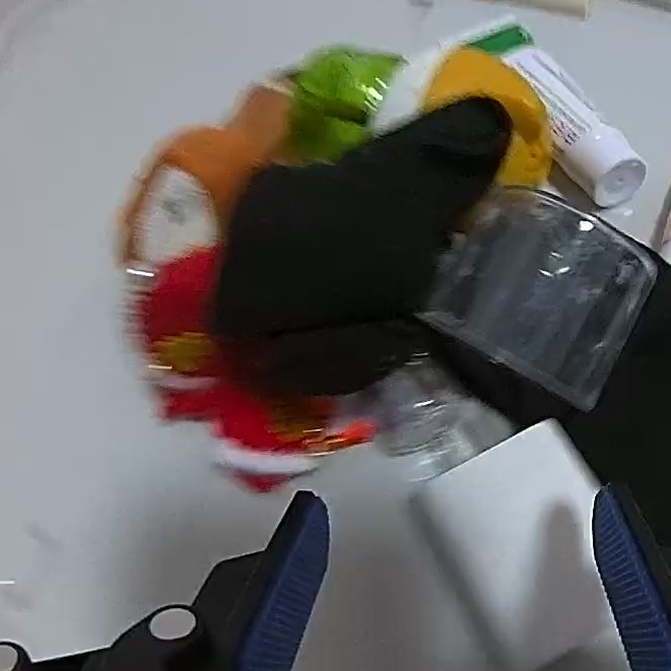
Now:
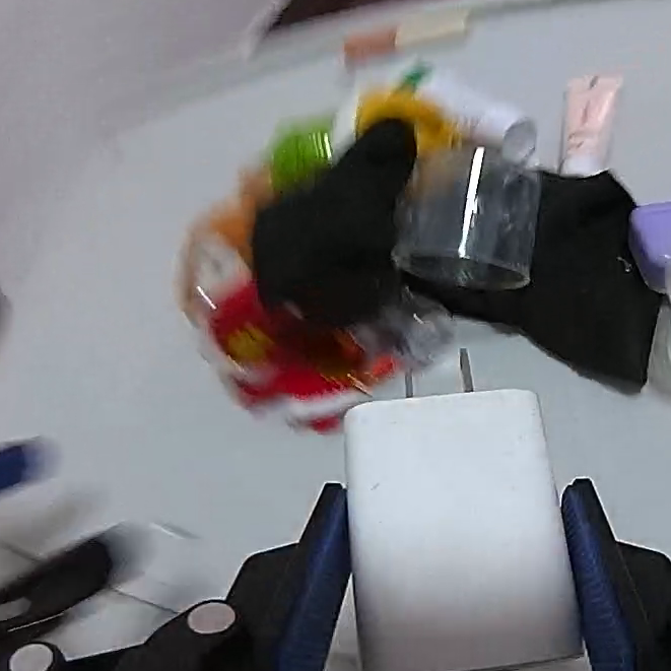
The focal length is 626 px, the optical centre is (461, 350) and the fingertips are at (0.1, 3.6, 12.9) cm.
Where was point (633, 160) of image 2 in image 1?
out of view
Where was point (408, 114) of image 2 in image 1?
[499, 100]
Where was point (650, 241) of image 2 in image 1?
out of view
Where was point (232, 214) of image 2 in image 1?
[221, 147]
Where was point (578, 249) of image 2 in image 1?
[654, 368]
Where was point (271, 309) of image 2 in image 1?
[229, 312]
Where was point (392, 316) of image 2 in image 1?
[392, 384]
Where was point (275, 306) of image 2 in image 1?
[236, 311]
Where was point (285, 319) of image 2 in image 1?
[243, 333]
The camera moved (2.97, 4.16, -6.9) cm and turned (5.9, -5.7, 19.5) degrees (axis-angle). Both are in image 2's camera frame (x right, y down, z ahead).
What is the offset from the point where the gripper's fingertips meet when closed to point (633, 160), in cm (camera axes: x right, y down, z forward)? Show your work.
Match in image 1: out of view, so can't triangulate
Depth ≈ 26.2 cm
Right of the camera ≈ 7.7 cm
Down from the camera ≈ -8.5 cm
Offset = (right, down, depth) − fingertips = (7.7, -8.5, 26.2) − (0.1, 3.6, 12.9) = (7.6, -12.1, 13.3) cm
Between the fingers? no
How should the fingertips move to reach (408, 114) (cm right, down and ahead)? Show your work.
Match in image 1: (499, 100)
Lens distortion: significant, but it mostly cancels in the depth
Without the rotation = (499, 100) rotated by (-5.9, 5.7, -19.5) degrees = (486, 161)
Disparity in x = 486 − 408 = 78 px
Pixels from centre = 486 − 461 = 25 px
Depth = (focal length × move right − pixels from centre × move ahead) ÷ disparity = (626 × 2.97 − 25 × (-6.9)) ÷ 78 = (1859.22 − (-172.5)) ÷ 78 = 2031.72 ÷ 78 = 26.0 cm
Right of the camera ≈ -2.3 cm
Down from the camera ≈ -10.4 cm
Offset = (right, down, depth) − fingertips = (-2.3, -10.4, 26.0) − (0.1, 3.6, 12.9) = (-2.4, -14.0, 13.1) cm
Between the fingers? no
